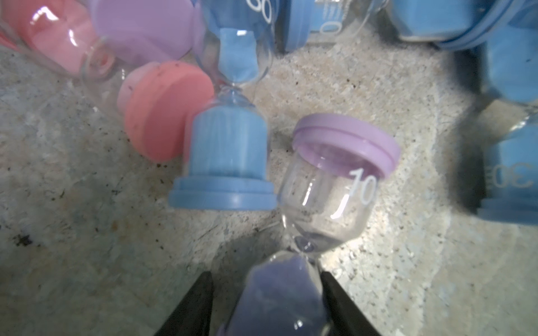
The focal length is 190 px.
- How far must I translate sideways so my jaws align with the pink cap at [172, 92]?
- 4 cm left
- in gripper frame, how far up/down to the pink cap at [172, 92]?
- 8 cm up
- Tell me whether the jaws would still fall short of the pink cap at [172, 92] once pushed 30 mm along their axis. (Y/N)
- N
